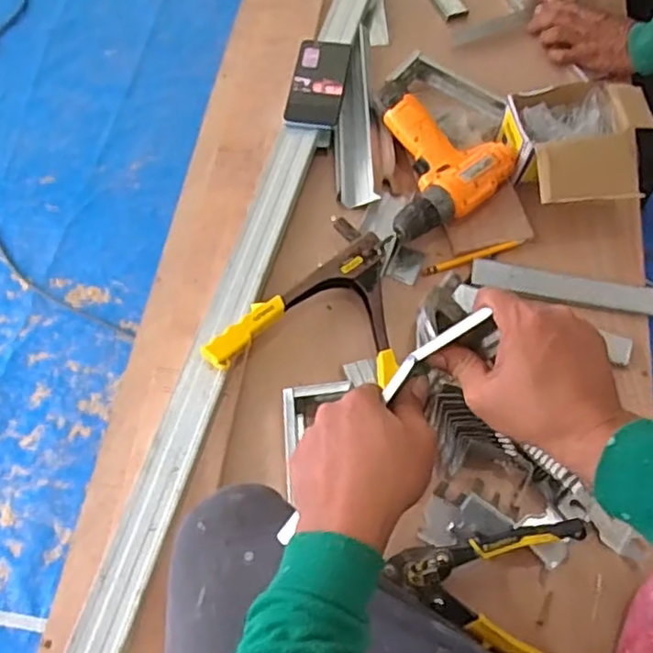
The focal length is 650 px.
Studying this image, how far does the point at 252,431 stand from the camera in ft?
2.350

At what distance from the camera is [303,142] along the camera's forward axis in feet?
2.816

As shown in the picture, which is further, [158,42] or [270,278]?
[158,42]

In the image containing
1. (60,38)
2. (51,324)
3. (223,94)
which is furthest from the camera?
(60,38)

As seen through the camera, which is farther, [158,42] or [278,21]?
[158,42]

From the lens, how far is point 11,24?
196.3 centimetres

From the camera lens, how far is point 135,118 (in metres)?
1.863

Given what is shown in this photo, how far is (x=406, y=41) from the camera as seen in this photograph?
3.263 feet

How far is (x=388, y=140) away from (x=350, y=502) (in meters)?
0.595

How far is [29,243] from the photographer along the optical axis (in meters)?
1.640

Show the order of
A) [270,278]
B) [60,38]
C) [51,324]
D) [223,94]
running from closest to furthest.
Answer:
1. [270,278]
2. [223,94]
3. [51,324]
4. [60,38]

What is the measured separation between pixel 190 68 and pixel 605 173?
148.6 cm

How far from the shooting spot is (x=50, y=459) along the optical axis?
1.423 metres

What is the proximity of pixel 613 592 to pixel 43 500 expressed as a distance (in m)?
1.158

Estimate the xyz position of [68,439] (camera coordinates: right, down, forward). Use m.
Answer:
(-0.572, 0.251, 1.447)

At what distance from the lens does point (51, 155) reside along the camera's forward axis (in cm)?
179.2

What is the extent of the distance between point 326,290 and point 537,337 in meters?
0.395

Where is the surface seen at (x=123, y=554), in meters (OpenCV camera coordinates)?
(-0.196, 0.219, 0.629)

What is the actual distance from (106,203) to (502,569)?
4.609 feet

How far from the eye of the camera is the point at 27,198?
168.7 cm

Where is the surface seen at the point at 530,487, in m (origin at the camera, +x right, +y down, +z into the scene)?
(0.215, 0.170, 0.689)

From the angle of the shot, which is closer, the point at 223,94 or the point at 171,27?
the point at 223,94

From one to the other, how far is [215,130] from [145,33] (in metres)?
1.305
